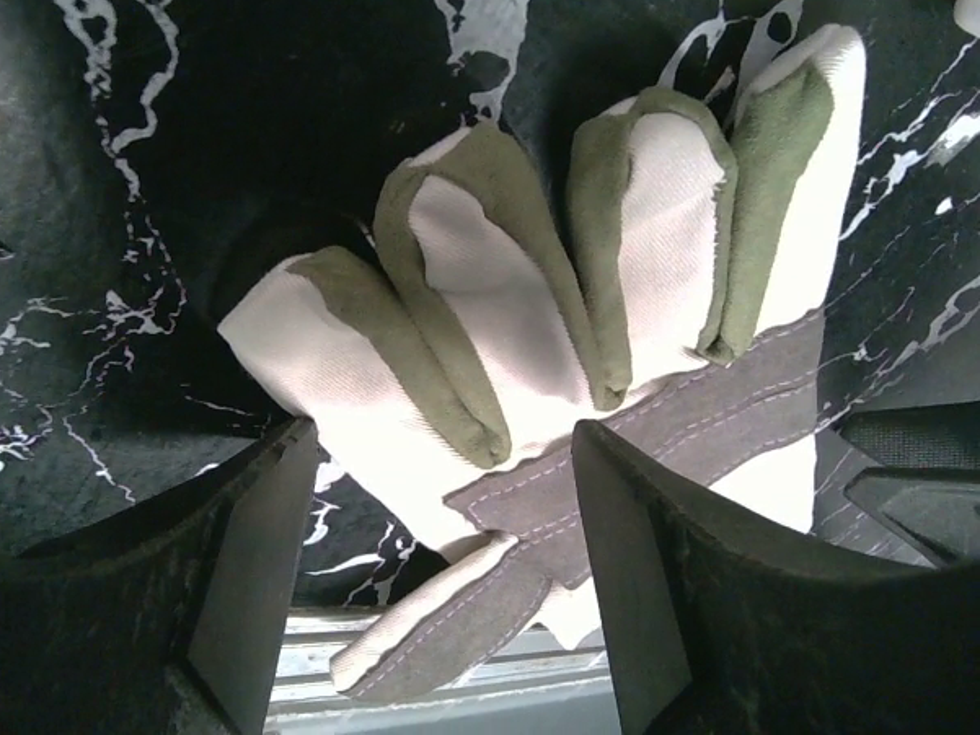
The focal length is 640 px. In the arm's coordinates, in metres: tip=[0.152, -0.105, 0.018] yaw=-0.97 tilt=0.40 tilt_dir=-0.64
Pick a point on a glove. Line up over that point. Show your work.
Glove: at (445, 364)
Spot straight below the gripper: (442, 429)
Error right in the picture ≈ 0.001 m
Error up in the picture ≈ 0.024 m
Picture right, in the arm's axes = (cos(yaw), sin(yaw)) = (cos(-0.97), sin(-0.97)) = (0.565, -0.825)
Picture up, in the arm's axes = (-sin(yaw), cos(yaw)) = (0.825, 0.565)
Move = error right * picture right + error up * picture up = 0.001 * (0.565, -0.825) + 0.024 * (0.825, 0.565) = (0.020, 0.013) m
New position = tip + move = (0.152, -0.105) + (0.020, 0.013) = (0.172, -0.092) m
Distance to move = sqrt(0.020^2 + 0.013^2) = 0.024 m
Already lined up (within 0.02 m)? 0.024 >= 0.02, so no
